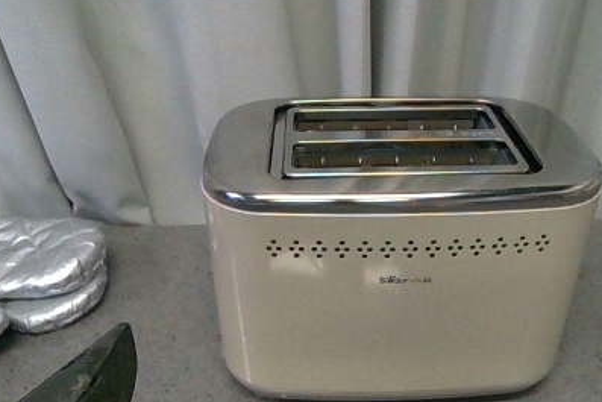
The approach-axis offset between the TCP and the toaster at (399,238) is 0.217 m.
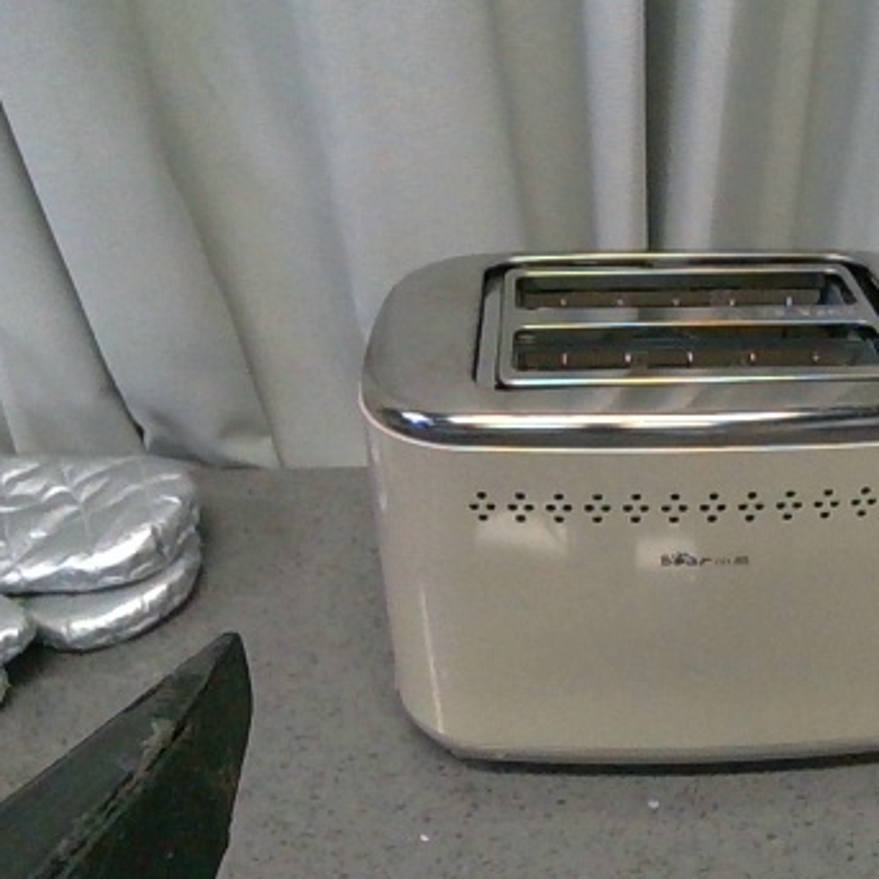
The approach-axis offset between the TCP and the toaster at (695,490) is 0.217 m.
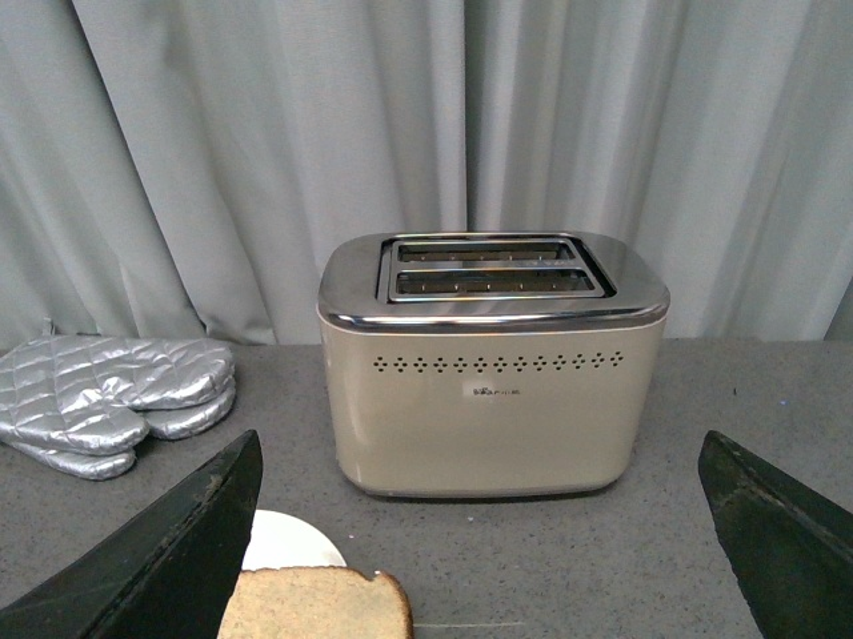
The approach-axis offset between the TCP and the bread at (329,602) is 0.127 m.
